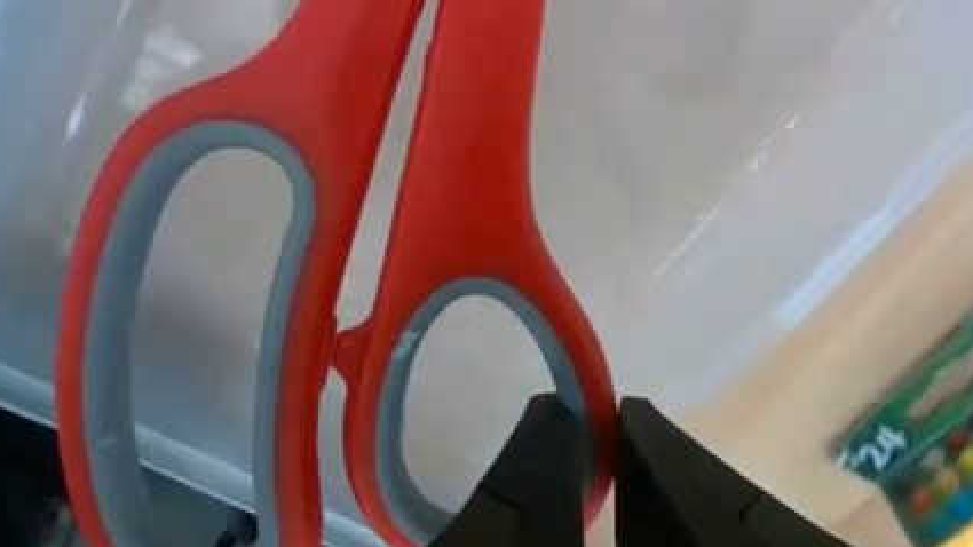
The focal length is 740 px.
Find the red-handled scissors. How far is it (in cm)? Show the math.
Position in the image: (298, 106)
Edges: (72, 265), (531, 210)
Size in the image = √((531 − 72)² + (265 − 210)²) = 462 px
Physical size ≈ 6.0 cm
Depth = focal length × physical size ÷ size in the image = 740 × 6.0 ÷ 462 = 9.6 cm
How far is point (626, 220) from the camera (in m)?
0.165
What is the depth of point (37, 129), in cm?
15.2
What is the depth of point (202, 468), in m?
0.171
